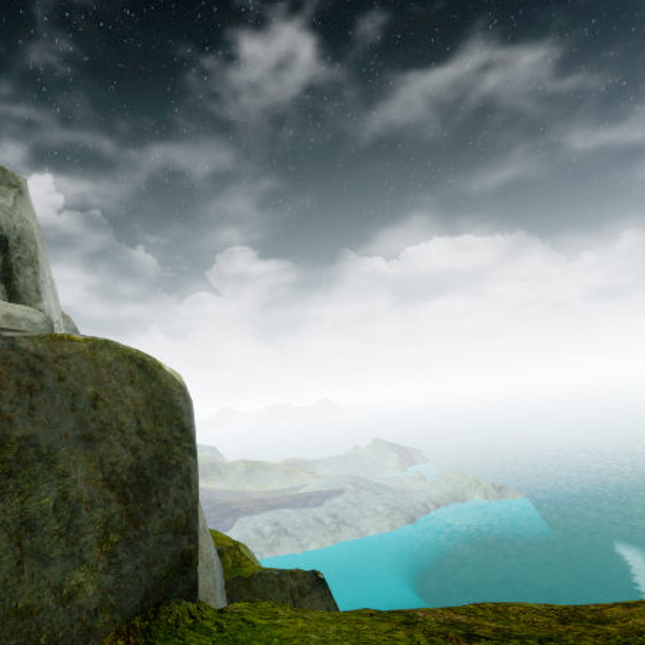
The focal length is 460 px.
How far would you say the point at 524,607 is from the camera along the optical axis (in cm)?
253

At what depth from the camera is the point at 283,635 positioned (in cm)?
165

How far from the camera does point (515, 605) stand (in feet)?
8.34

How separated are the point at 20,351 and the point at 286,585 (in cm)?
1330

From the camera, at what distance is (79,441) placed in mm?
1523

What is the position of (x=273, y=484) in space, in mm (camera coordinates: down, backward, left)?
(27949, -77371, 8711)

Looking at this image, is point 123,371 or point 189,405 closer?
point 123,371

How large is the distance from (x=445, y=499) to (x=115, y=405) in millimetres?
69964

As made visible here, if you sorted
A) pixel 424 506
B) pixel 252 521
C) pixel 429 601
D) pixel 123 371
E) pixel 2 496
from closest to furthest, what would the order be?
pixel 2 496, pixel 123 371, pixel 429 601, pixel 252 521, pixel 424 506

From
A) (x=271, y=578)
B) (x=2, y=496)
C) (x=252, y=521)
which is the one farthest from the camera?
(x=252, y=521)

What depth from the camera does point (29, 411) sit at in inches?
55.5

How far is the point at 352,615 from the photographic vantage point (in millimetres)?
2122

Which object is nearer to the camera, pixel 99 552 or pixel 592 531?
pixel 99 552

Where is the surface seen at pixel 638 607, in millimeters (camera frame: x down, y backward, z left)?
(1490, -2527, -1625)

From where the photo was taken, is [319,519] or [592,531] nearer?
[319,519]

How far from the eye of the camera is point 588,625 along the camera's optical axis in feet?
7.14

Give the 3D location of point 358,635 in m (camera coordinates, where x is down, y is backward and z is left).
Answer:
(1.21, -1.76, -0.13)

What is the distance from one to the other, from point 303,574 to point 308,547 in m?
40.8

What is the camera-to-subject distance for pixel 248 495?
69341mm

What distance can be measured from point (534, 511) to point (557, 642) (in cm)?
7127

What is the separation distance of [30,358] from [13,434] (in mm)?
278

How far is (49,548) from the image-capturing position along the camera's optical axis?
127 centimetres

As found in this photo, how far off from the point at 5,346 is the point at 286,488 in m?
78.2
